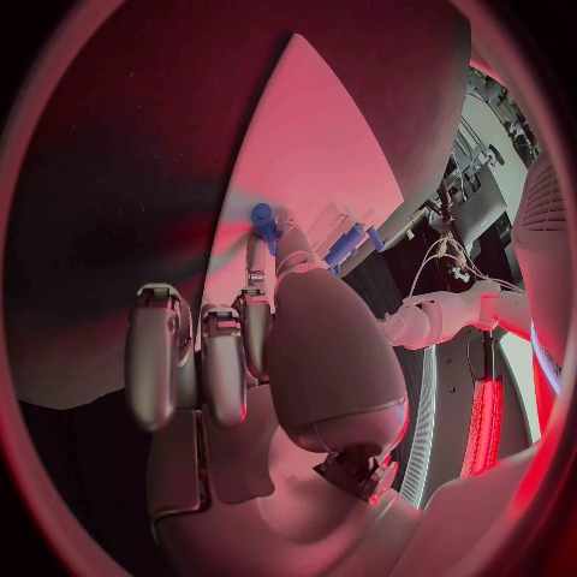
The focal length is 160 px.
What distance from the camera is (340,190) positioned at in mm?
140

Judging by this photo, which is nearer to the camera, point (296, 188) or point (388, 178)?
point (296, 188)

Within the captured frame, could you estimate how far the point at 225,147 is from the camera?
63 mm

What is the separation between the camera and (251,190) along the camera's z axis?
0.090 m

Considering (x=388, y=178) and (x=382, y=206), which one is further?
(x=382, y=206)

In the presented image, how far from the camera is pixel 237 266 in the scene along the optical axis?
0.150 meters

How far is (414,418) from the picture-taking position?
4.786 ft

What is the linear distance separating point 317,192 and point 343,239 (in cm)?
8.0

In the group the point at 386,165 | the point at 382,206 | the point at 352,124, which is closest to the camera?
the point at 352,124

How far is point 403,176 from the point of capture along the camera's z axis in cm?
19.0

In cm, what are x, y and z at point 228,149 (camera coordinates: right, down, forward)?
(-2.7, -5.4, 6.5)

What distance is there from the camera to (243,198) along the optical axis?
92mm

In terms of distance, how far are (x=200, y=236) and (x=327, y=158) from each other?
3.88 inches

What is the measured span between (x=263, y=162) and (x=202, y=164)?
0.033 m

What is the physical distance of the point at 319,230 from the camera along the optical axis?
0.170m

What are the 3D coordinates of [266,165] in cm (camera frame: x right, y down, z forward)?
(-1.0, -5.6, 8.1)

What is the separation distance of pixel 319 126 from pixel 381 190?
0.167 metres

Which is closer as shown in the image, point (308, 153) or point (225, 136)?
point (225, 136)

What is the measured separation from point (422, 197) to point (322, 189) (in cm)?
57.6

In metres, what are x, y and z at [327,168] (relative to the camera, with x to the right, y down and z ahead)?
(0.033, -0.073, 0.108)

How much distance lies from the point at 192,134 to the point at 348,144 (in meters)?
0.103

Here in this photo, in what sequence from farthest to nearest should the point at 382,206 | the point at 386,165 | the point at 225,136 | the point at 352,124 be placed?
the point at 382,206, the point at 386,165, the point at 352,124, the point at 225,136

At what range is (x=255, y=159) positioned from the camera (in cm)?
7.4
